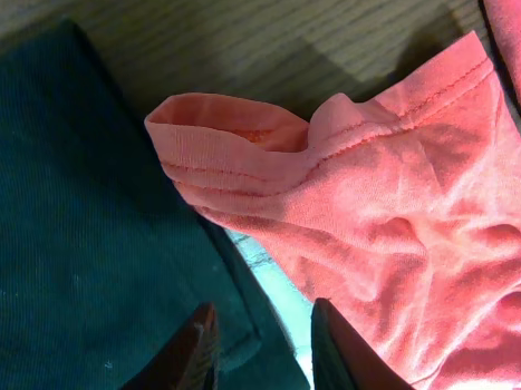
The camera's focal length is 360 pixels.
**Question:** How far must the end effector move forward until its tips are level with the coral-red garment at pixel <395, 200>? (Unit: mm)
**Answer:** I'd say 43 millimeters.

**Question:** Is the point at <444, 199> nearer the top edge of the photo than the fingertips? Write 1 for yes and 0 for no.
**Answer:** 1.

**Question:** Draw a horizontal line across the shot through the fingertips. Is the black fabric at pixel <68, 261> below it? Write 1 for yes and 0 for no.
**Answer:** 0.

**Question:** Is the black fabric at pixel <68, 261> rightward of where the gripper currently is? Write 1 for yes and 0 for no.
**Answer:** 0

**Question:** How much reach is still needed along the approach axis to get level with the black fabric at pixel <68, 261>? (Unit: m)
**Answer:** About 0.039 meters, forward only.

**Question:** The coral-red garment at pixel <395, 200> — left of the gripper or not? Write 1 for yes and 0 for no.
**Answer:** 0

